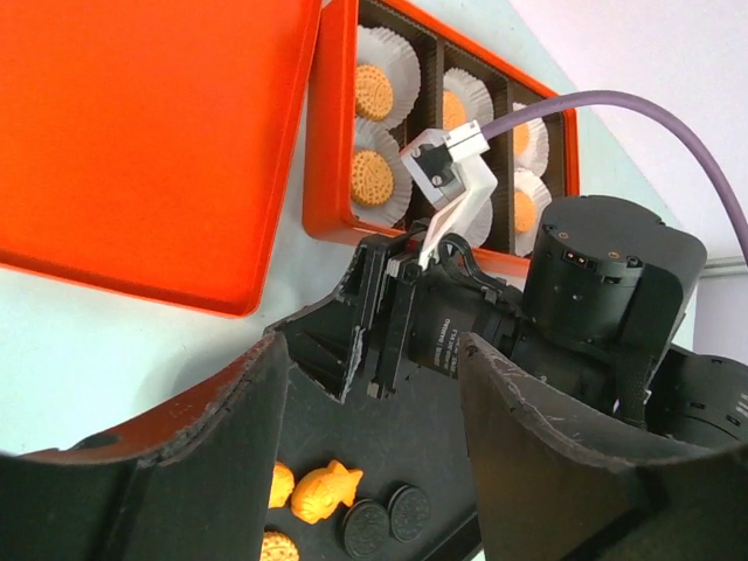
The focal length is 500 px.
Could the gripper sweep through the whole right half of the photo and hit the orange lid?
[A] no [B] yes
A

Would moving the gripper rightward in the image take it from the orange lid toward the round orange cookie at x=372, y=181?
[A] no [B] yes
B

